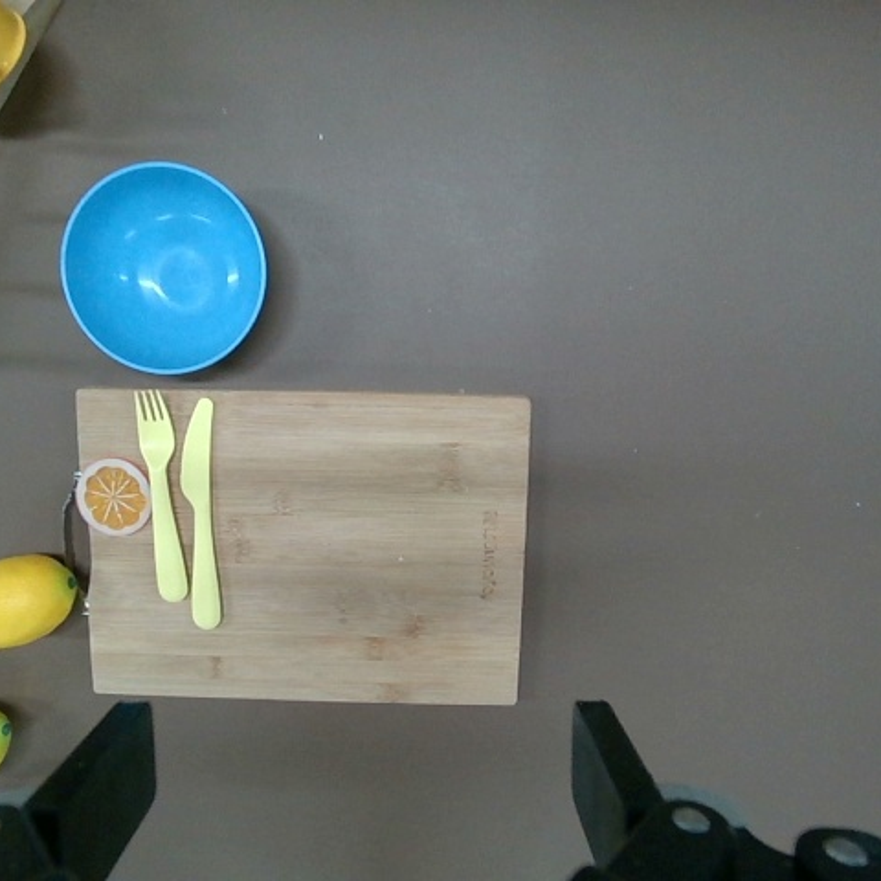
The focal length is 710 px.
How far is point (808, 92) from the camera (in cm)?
48.9
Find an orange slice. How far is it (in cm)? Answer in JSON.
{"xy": [112, 494], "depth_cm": 52.0}
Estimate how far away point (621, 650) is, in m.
0.551
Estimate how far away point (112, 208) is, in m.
0.466
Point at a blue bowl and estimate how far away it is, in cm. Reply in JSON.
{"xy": [160, 246], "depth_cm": 49.5}
